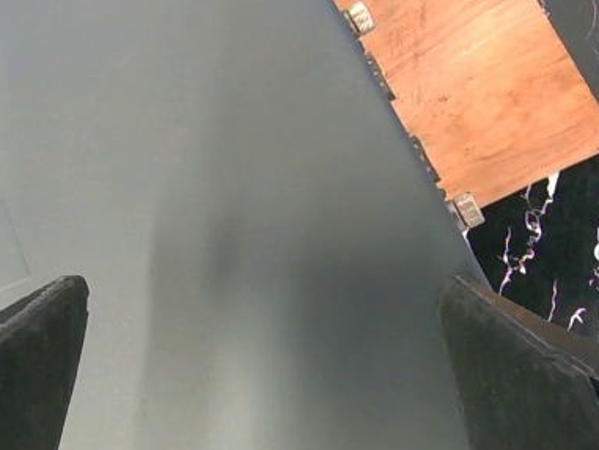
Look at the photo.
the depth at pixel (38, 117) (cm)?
20.1
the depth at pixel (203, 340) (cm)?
17.7
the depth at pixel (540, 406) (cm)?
10.0
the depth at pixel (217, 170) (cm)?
17.7
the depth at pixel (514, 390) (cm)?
10.9
